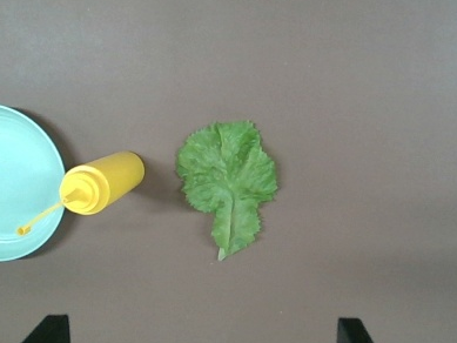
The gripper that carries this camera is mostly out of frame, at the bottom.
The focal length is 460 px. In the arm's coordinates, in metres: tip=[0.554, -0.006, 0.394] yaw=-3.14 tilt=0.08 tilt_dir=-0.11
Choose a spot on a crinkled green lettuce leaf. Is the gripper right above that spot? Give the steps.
Crinkled green lettuce leaf: pixel (229, 180)
Spot straight below the gripper: (251, 178)
Gap right in the picture ≈ -0.025 m
Gap up in the picture ≈ -0.001 m
Picture right, in the arm's axes = (cos(yaw), sin(yaw)) = (cos(-3.14), sin(-3.14)) = (-1.000, -0.002)
Picture up, in the arm's axes = (-sin(yaw), cos(yaw)) = (0.002, -1.000)
Move = gap right × picture right + gap up × picture up = -0.025 × (-1.000, -0.002) + (-0.001) × (0.002, -1.000) = (0.025, 0.001) m
New position = tip + move = (0.554, -0.006) + (0.025, 0.001) = (0.579, -0.005) m
Distance to move = √(0.025² + 0.001²) = 0.025 m
Lined up (within 0.02 m)? 0.025 ≥ 0.02, so no
